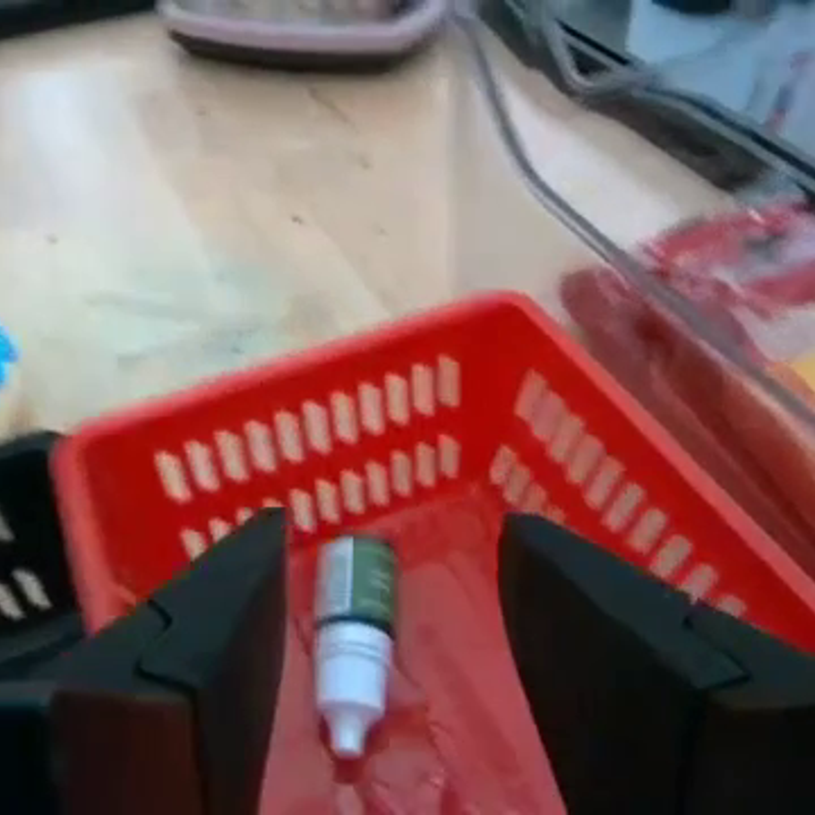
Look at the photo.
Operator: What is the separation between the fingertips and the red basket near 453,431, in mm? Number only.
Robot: 85
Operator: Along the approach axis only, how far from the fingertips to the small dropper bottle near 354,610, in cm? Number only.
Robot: 4.1
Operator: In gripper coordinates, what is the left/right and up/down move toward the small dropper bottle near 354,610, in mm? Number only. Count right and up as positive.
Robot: [-3, -42]
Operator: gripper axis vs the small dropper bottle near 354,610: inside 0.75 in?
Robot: Nope
